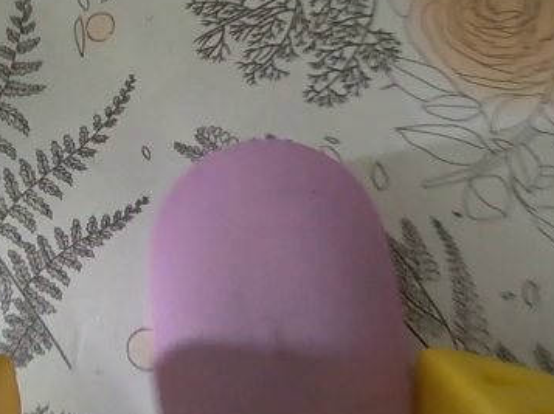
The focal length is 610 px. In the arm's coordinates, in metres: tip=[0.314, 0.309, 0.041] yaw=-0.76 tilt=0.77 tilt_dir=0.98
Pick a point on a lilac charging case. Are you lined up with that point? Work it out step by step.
Lilac charging case: pixel (281, 360)
Spot straight below the gripper: (215, 382)
Offset right in the picture ~ 0.010 m
Offset up in the picture ~ 0.003 m
Picture right, in the arm's axes = (cos(yaw), sin(yaw)) = (cos(-0.76), sin(-0.76)) = (0.725, -0.689)
Picture up, in the arm's axes = (-sin(yaw), cos(yaw)) = (0.689, 0.725)
Move = offset right * picture right + offset up * picture up = 0.010 * (0.725, -0.689) + 0.003 * (0.689, 0.725) = (0.009, -0.005) m
Target = tip + move = (0.314, 0.309) + (0.009, -0.005) = (0.323, 0.304) m
Length of the move = sqrt(0.009**2 + (-0.005)**2) = 0.010 m
Lined up (within 0.02 m)? 0.010 < 0.02, so yes
